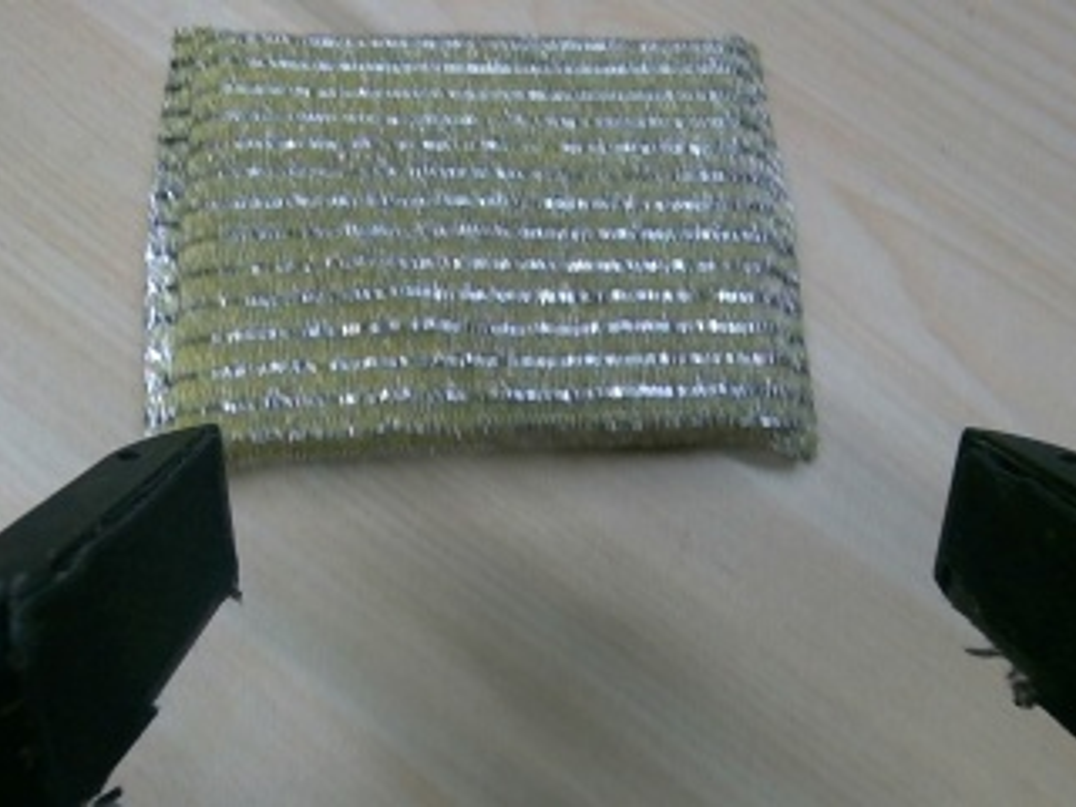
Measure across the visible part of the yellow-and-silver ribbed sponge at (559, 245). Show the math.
Real size ≈ 13.1 cm
Edges: (149, 245), (791, 245)
Apparent size = 791 − 149 = 642 px
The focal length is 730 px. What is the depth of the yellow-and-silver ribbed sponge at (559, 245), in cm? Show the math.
Depth = focal length × real size ÷ apparent size = 730 × 13.1 ÷ 642 = 14.9 cm
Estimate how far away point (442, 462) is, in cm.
14.2
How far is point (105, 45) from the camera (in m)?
0.16
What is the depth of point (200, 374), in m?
0.14
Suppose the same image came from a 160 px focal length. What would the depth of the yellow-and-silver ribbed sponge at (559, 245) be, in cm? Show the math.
Depth = focal length × real size ÷ apparent size = 160 × 13.1 ÷ 642 = 3.3 cm
